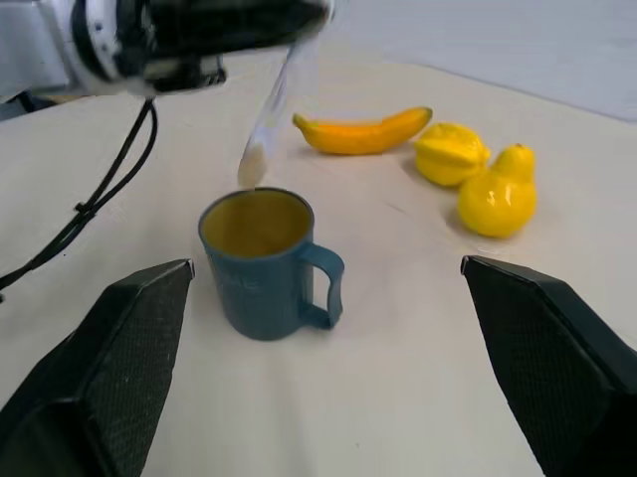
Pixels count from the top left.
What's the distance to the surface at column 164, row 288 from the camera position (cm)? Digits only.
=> 8.5
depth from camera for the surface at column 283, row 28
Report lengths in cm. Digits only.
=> 18.8
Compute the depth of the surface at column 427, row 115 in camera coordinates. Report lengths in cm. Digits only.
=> 47.3
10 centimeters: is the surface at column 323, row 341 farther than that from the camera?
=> yep
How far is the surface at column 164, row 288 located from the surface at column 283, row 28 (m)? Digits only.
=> 0.153
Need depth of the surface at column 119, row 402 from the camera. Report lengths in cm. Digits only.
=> 6.4
